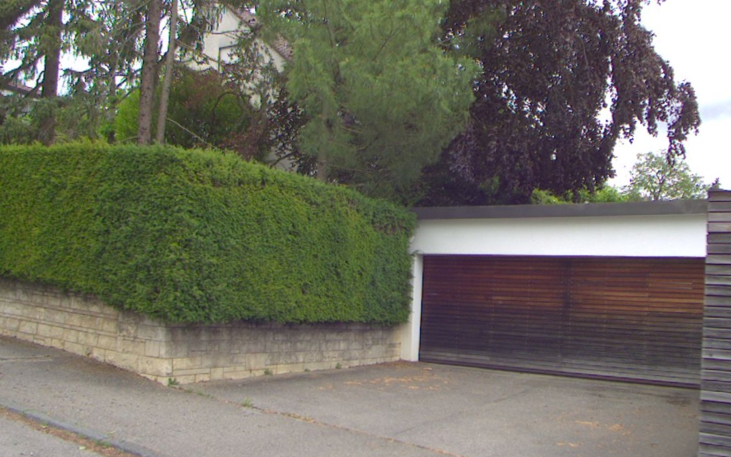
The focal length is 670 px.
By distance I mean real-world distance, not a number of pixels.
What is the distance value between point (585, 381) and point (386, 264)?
368 cm

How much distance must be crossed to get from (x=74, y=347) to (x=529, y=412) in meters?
5.70

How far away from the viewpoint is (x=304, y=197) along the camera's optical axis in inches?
360

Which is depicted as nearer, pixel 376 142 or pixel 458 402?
pixel 458 402

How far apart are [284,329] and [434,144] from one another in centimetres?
423

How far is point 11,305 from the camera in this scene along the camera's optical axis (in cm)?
942

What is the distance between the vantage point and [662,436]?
661cm

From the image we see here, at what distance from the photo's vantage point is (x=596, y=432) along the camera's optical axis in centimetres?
669

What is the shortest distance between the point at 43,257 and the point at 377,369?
16.5 ft

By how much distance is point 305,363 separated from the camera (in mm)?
9734

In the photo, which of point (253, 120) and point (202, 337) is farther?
point (253, 120)

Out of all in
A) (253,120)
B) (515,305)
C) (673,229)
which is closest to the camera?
(673,229)

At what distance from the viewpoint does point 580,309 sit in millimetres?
10775

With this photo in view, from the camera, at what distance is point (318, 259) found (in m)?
9.37

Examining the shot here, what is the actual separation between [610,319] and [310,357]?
4.82 m

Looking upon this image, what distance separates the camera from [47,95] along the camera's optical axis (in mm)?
14204

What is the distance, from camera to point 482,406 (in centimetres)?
790

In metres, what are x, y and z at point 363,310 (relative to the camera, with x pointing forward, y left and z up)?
(10.48, 0.03, -1.25)

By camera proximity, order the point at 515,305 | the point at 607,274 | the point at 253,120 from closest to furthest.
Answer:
the point at 607,274, the point at 515,305, the point at 253,120

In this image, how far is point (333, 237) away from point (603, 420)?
4.32 metres

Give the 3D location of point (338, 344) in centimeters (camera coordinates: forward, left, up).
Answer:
(1043, 42, -175)

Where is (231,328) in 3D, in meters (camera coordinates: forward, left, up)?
(8.50, 1.68, -1.22)
